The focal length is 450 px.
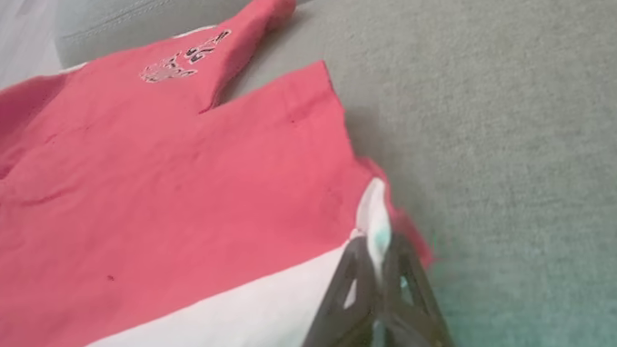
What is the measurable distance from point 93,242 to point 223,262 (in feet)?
0.208

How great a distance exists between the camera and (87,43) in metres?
0.498

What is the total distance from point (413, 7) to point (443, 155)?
0.094 metres

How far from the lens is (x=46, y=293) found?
17.6cm

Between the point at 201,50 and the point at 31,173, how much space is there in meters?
0.101

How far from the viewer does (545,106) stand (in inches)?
5.72

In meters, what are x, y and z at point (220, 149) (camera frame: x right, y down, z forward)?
(-0.035, -0.009, 0.188)

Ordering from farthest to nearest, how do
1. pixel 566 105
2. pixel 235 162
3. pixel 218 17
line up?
pixel 218 17 → pixel 235 162 → pixel 566 105

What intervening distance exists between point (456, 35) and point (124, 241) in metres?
0.156

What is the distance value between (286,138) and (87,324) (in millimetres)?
94

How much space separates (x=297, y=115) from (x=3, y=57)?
5.565ft

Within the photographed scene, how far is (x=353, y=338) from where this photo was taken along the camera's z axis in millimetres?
74

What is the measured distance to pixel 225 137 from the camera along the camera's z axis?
19.0 centimetres

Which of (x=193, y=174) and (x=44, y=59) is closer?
(x=193, y=174)

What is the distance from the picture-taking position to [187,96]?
231 mm

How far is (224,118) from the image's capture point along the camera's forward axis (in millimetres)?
196

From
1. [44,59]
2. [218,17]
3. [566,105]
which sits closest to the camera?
[566,105]

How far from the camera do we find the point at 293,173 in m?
0.162

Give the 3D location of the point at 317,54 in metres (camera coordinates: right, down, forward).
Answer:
(0.005, -0.057, 0.226)

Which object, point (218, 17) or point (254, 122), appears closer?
point (254, 122)

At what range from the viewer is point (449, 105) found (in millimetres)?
165

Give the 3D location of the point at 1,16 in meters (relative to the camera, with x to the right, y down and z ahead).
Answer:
(-1.074, -0.548, 1.766)

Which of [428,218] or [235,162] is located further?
[235,162]
